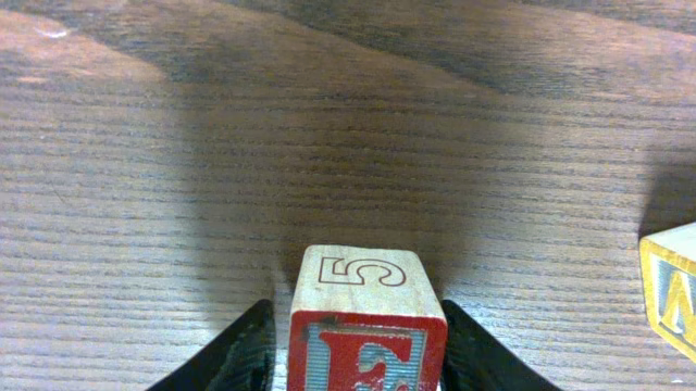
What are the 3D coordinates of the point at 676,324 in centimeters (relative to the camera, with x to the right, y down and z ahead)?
(8.4, 3.3, 9.0)

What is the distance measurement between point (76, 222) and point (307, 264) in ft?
0.211

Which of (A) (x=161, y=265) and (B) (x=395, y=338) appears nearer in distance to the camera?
(B) (x=395, y=338)

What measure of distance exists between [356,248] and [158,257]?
0.178 ft

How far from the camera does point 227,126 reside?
8.7cm

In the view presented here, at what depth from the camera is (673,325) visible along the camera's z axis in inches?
3.61

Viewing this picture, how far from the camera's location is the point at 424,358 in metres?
0.068

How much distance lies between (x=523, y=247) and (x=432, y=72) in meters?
0.053

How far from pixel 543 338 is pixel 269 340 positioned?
7.9 centimetres

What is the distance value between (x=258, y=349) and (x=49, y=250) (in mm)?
65

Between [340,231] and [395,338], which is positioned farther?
[340,231]

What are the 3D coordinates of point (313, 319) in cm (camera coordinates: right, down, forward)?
(-0.7, 2.3, 6.6)

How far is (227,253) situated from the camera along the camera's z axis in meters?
0.096

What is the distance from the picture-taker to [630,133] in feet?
0.288

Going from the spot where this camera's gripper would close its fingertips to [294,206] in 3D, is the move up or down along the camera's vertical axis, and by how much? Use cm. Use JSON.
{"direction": "up", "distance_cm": 3.1}

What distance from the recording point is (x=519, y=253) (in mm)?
97

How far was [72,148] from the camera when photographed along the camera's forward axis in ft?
0.289

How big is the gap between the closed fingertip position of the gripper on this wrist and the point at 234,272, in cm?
3.4

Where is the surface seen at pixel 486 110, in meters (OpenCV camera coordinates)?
(0.033, -0.021, 0.086)

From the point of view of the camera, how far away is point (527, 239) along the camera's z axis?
9.5cm

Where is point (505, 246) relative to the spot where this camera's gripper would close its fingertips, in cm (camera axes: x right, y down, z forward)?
(4.3, -2.0, 0.1)

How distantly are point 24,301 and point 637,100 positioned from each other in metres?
0.172

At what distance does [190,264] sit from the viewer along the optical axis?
0.097m

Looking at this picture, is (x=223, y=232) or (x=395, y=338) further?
(x=223, y=232)

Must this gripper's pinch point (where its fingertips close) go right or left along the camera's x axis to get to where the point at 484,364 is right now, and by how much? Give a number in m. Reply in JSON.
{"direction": "right", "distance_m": 0.025}
